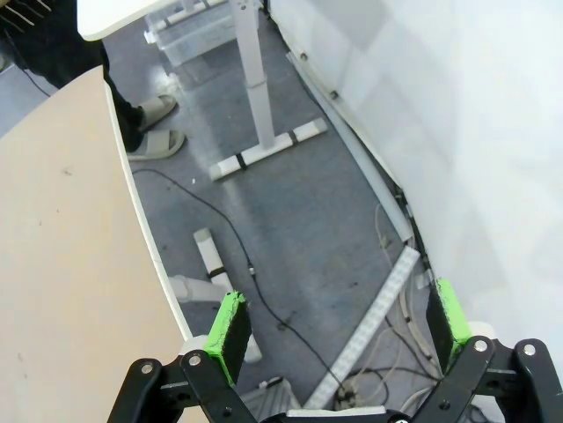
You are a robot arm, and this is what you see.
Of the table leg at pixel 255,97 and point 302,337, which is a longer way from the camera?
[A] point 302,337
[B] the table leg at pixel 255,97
[A]
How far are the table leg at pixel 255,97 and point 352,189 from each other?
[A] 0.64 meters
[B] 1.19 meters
[A]
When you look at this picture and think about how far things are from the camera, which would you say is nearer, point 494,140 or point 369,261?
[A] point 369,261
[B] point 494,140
[B]
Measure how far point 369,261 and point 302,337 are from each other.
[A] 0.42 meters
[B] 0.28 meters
[A]
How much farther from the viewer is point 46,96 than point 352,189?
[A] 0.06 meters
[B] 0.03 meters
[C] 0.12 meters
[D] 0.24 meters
[D]
